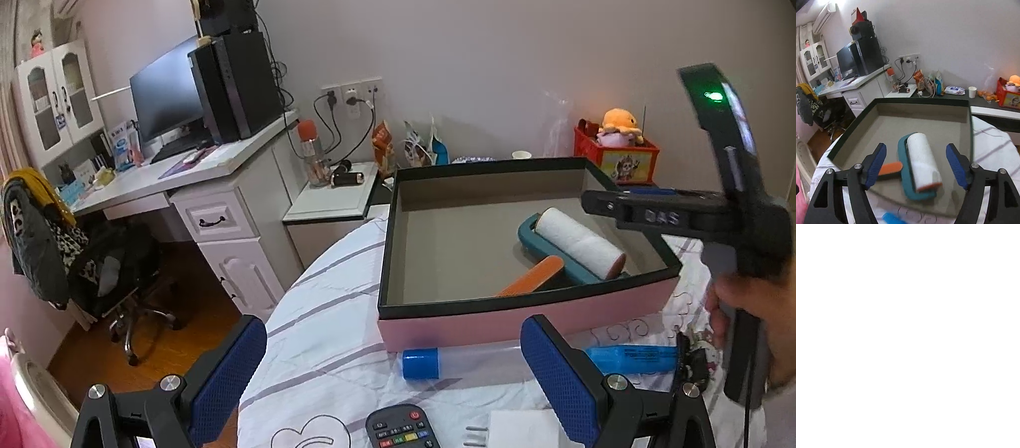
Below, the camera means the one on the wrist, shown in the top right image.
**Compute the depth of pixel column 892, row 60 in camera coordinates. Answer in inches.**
43.3 in

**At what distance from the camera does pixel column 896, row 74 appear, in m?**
1.175 m

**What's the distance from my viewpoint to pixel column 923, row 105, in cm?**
27.3 cm

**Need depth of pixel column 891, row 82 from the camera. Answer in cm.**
107.2 cm

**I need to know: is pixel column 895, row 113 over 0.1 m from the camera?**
Yes

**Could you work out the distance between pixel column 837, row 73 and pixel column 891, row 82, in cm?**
131.5 cm

